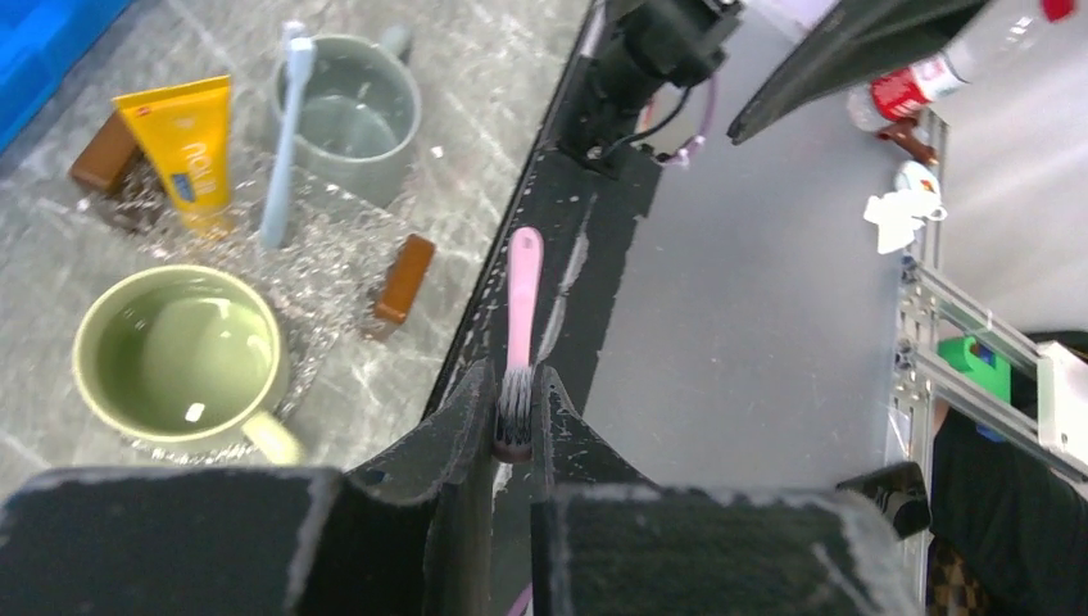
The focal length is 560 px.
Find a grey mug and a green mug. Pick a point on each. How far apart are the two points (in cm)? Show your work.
Grey mug: at (361, 99), depth ~ 42.1 cm
Green mug: at (178, 356), depth ~ 35.0 cm
Offset across the image ~ 21.2 cm
Depth offset = 42.1 - 35.0 = 7.1 cm
Total distance = sqrt(offset across the image**2 + depth offset**2) = sqrt(21.2**2 + 7.1**2) = 22.4 cm
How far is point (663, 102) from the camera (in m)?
0.589
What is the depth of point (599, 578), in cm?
3.1
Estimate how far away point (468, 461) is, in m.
0.083
